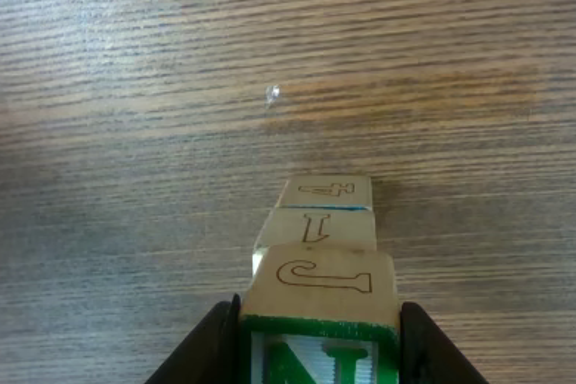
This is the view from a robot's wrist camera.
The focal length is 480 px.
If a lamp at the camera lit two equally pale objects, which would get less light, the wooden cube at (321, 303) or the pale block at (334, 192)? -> the pale block
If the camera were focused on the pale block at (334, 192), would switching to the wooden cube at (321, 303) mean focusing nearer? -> yes
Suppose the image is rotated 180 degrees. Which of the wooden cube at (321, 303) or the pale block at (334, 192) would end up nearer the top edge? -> the wooden cube
